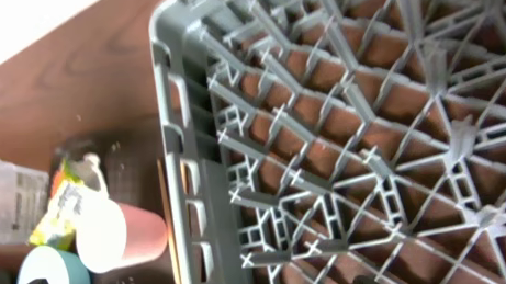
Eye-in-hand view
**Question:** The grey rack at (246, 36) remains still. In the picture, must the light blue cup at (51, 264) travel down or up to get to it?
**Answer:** up

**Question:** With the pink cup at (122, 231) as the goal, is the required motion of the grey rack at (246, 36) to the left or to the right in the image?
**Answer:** left

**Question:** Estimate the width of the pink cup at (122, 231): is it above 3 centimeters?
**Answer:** yes

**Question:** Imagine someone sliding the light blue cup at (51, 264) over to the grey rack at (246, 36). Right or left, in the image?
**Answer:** right

